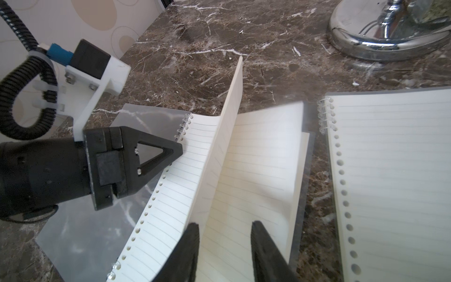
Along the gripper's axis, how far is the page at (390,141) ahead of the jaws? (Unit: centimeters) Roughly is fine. Approximately 8 cm.
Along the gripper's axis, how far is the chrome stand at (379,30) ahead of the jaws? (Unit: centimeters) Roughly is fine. Approximately 18 cm.
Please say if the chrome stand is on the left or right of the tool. Right, that's it.
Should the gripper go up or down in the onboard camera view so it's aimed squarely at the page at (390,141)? Move the hand up.
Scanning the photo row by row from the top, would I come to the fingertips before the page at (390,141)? No.
